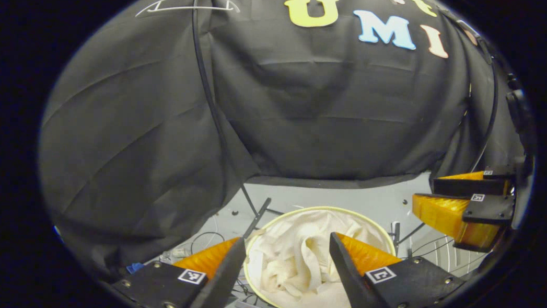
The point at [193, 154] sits 897 mm from the camera.
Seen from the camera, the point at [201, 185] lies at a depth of 984 mm.
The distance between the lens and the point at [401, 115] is 711 mm.
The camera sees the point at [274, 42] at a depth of 703 mm.
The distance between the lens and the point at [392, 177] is 1049 mm.
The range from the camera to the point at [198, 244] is 988 mm.
